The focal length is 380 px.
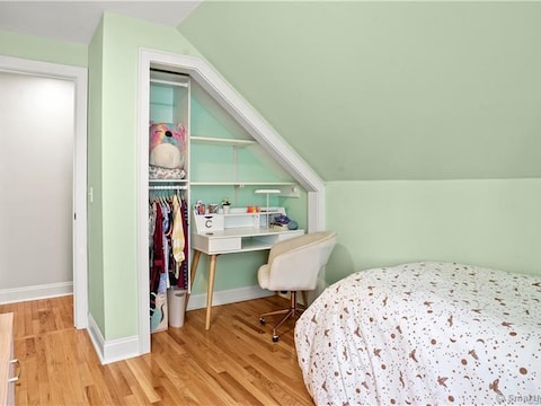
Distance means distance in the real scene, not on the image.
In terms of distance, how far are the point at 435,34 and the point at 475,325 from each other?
47.8 inches

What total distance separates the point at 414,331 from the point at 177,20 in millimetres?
2412

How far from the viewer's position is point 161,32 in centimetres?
270

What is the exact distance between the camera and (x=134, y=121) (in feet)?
8.55

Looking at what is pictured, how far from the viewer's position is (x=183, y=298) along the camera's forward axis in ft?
10.3

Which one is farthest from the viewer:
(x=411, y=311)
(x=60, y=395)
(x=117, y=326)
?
(x=117, y=326)

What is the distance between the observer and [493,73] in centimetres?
169

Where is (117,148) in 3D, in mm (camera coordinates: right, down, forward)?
(-1034, -369, 2548)

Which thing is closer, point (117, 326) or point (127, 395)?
point (127, 395)

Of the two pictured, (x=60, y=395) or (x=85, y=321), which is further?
(x=85, y=321)

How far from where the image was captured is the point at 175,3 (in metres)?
2.40

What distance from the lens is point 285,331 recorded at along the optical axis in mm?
3071

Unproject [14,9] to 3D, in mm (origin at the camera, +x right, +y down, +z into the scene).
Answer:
(-1634, -1231, 2372)

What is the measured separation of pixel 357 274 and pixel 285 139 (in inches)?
54.8

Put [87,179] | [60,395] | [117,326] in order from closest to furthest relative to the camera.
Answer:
1. [60,395]
2. [117,326]
3. [87,179]

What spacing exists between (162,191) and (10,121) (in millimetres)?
1993

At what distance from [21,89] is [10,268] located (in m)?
1.86

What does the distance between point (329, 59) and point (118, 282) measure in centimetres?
196

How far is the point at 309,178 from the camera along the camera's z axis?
335 centimetres

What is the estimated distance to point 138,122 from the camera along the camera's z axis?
8.56 ft

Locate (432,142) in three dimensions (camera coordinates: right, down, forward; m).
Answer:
(0.92, -0.35, 2.24)

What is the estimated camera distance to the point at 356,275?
2.21 meters

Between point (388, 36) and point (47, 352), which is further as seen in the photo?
point (47, 352)
